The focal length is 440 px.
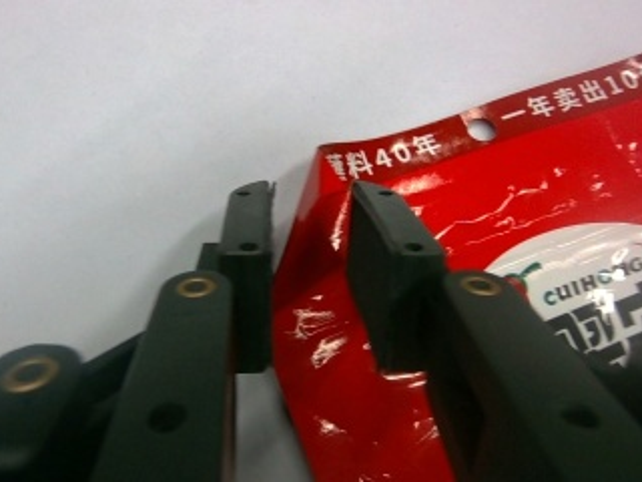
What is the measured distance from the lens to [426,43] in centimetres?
14.3

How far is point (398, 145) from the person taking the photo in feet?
0.41

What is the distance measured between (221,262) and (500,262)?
67mm

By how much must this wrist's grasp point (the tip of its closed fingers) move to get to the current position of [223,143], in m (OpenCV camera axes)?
(-0.022, -0.023, 0.012)

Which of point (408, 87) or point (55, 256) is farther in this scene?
point (408, 87)

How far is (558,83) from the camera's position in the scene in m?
0.14

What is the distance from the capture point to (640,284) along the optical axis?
110 mm

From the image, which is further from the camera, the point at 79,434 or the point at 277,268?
the point at 277,268

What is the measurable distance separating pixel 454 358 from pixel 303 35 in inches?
4.35

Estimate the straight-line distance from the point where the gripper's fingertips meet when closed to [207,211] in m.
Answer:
0.03

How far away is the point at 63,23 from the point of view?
0.13m

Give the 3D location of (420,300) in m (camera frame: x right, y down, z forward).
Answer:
(0.017, 0.010, 0.079)

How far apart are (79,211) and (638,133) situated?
0.16 meters

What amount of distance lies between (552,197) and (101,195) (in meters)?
0.12

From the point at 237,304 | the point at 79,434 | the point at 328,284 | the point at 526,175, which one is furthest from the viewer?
the point at 526,175

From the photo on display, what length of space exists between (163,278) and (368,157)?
0.208 ft

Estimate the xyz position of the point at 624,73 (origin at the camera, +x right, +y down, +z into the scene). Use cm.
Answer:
(9.3, -5.2, 14.2)

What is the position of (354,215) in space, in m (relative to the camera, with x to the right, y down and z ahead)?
(0.007, -0.006, 0.097)

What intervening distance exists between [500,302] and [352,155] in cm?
6.4

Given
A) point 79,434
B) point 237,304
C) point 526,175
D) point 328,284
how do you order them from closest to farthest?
point 79,434 < point 237,304 < point 328,284 < point 526,175

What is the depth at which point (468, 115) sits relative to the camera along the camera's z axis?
0.13 meters

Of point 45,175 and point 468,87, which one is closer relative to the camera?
point 45,175

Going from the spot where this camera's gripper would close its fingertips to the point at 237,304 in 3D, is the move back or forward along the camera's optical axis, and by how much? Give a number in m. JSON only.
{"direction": "back", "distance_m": 0.031}

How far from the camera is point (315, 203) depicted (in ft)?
0.34

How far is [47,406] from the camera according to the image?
5.1 cm

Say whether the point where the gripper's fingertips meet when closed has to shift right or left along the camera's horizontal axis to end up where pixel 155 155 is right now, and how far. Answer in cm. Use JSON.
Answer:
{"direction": "left", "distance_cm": 4.0}

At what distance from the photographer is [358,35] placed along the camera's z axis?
0.461 ft
